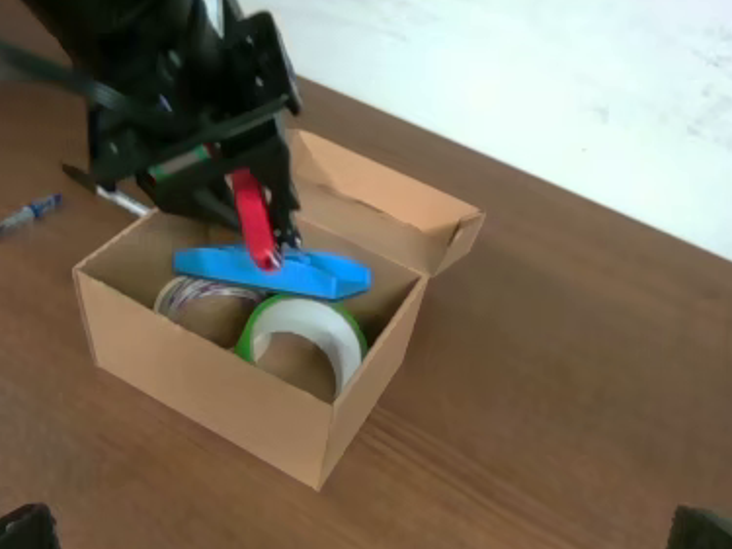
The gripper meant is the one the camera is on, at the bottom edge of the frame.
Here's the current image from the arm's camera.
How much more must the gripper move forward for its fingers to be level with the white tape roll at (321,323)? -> It's 342 mm.
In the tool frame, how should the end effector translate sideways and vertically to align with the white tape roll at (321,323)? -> In the gripper frame, pointing the fingers straight at the white tape roll at (321,323) calls for a shift of 37 mm left and 132 mm down.
